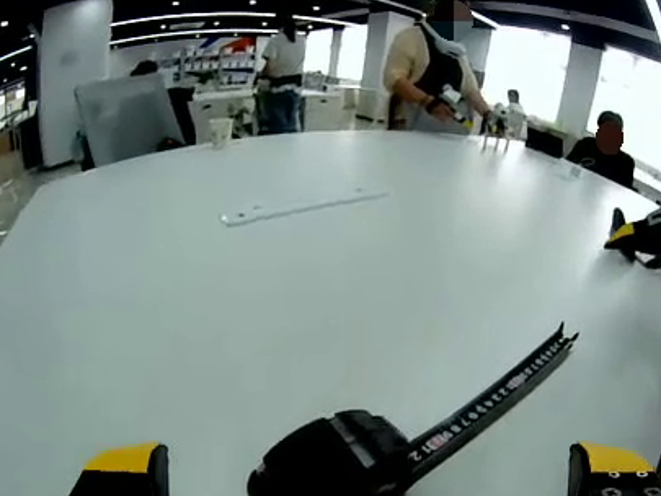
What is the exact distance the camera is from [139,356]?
0.28 m

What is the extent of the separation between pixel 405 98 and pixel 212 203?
111.4 centimetres

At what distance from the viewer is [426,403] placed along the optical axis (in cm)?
24.8

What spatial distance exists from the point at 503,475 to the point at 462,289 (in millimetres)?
240

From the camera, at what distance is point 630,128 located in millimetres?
3429

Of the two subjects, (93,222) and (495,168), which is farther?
(495,168)

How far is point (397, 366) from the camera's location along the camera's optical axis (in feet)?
0.93

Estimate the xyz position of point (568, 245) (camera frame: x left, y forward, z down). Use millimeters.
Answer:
(-448, 543, -16)

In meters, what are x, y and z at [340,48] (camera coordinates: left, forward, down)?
(-0.059, 6.138, -4.041)

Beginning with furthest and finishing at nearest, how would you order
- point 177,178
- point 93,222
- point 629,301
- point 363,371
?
point 177,178, point 93,222, point 629,301, point 363,371

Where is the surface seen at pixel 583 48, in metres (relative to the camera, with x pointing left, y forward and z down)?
(-3.726, 3.644, -3.342)

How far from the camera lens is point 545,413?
0.752ft

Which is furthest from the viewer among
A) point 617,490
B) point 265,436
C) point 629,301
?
point 629,301

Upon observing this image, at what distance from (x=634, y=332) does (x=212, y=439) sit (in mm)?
514

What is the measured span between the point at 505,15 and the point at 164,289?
6.57 metres

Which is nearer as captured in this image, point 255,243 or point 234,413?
point 234,413

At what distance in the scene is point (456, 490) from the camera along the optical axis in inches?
7.06

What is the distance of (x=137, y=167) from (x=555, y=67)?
5928 millimetres

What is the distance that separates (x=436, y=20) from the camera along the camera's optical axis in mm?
1335

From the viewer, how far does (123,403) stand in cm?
22.8

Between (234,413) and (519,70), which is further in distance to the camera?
(519,70)

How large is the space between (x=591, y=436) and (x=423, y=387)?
0.17 meters

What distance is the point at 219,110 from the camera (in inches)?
116.05
